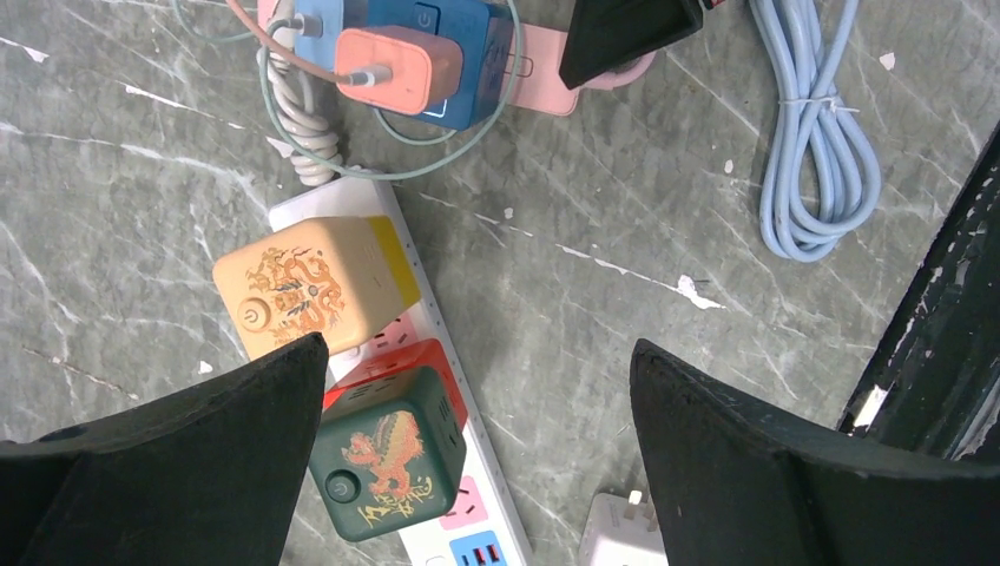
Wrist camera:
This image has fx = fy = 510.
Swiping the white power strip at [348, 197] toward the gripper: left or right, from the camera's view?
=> Right.
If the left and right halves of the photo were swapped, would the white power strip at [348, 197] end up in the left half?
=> No.
